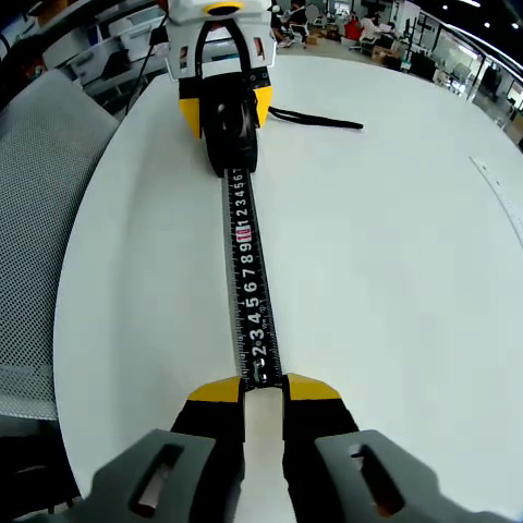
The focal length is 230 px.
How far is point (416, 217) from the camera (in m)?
0.179
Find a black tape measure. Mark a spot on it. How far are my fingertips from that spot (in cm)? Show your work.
Where the fingertips would meet: pixel (273, 374), depth ≈ 12.5 cm
Black tape measure: pixel (256, 338), depth ≈ 12.8 cm
Ahead = object depth - fingertip depth = 12.8 - 12.5 = 0.3 cm
Right of the fingertips ≈ -1.0 cm
Down from the fingertips ≈ -2.2 cm
Straight-line distance = sqrt(ahead^2 + right^2 + down^2) = sqrt(0.3^2 + (-1.0)^2 + (-2.2)^2) = 2.4 cm
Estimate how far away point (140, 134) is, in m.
0.246
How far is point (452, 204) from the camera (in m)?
0.189
